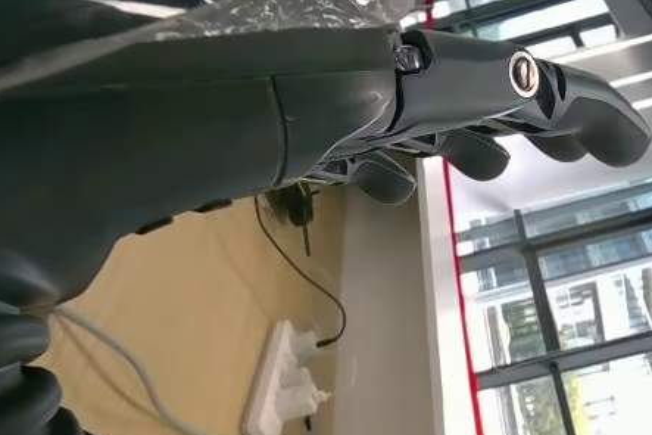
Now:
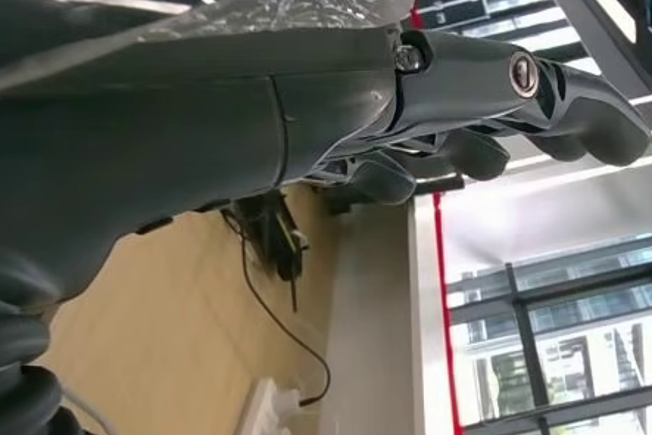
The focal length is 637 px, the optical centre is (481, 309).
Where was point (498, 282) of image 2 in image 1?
[507, 229]
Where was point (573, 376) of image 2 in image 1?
[583, 323]
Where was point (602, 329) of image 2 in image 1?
[612, 275]
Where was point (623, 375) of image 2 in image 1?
[633, 321]
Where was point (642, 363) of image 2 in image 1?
out of view
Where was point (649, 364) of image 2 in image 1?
out of view
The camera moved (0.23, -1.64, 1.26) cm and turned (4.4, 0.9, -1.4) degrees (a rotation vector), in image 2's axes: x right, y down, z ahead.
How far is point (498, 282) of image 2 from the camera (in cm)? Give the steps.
In image 1: (507, 229)
Lens distortion: small
Corrected for the turn = (507, 229) rotated by (-4.4, -0.9, 1.4) degrees = (498, 279)
Shift in y = 279 − 282 = -3 px, too small to triangulate
Depth by eye ≈ 478.4 cm
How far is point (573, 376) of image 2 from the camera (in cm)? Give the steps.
In image 1: (583, 323)
Lens distortion: small
Corrected for the turn = (583, 323) rotated by (-4.4, -0.9, 1.4) degrees = (572, 374)
Shift in y = 374 − 376 = -2 px, too small to triangulate
Depth by eye ≈ 416.7 cm
